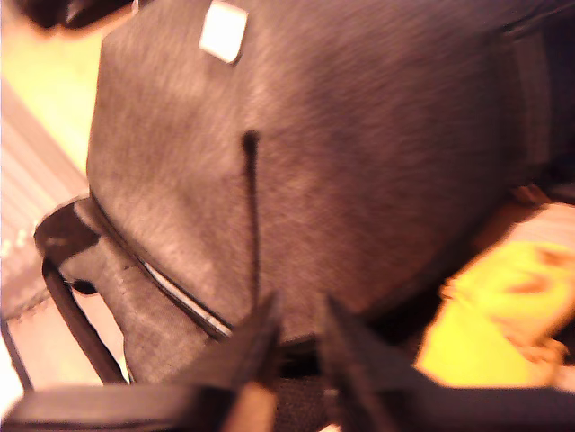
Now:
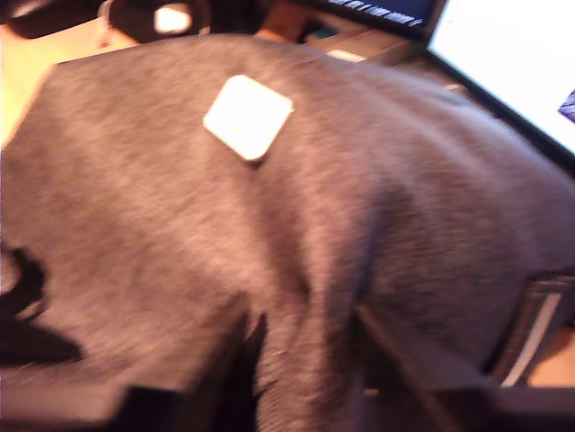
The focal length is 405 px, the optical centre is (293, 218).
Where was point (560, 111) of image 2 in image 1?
out of view
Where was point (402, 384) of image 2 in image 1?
on the gripper
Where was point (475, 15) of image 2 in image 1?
out of view
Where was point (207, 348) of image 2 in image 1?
on the gripper
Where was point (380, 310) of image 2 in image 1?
on the gripper
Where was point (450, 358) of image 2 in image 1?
on the gripper
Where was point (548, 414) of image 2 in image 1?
on the gripper
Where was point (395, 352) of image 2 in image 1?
on the gripper
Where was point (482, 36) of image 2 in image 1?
out of view
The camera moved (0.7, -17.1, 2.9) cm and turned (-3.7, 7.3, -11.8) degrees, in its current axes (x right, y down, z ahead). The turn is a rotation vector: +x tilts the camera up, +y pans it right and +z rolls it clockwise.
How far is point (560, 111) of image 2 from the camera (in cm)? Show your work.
In image 1: out of view, so can't triangulate
Estimated depth ≈ 38.7 cm
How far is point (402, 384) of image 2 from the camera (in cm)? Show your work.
In image 1: it moves with the camera, so can't triangulate
Estimated depth ≈ 8.5 cm
